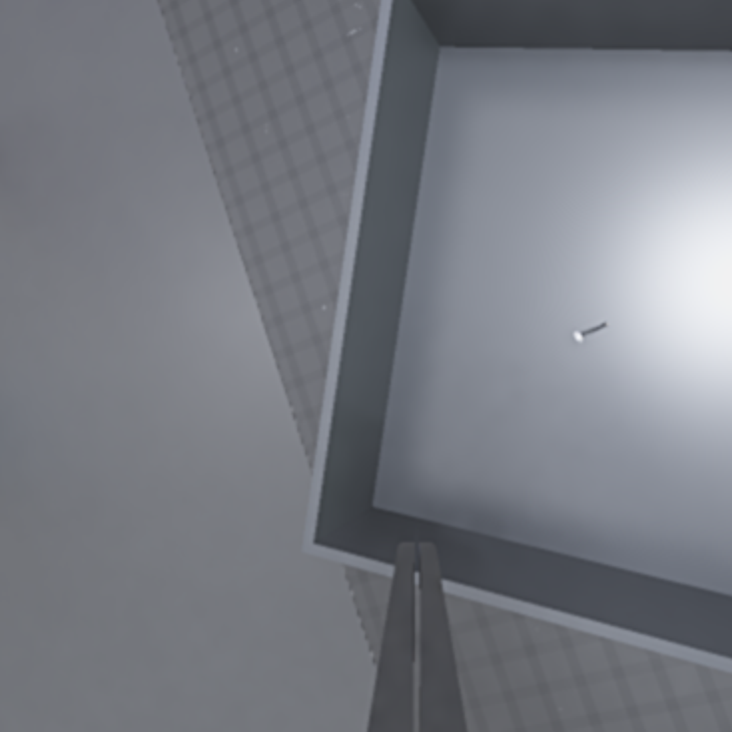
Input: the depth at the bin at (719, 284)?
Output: 326 millimetres.
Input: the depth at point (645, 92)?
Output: 335 millimetres.
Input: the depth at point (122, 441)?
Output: 1329 millimetres.
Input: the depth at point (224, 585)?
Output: 1252 millimetres.
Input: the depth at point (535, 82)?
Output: 356 millimetres.
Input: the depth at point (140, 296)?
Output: 1305 millimetres.
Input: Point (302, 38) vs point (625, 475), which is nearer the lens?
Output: Point (625, 475).
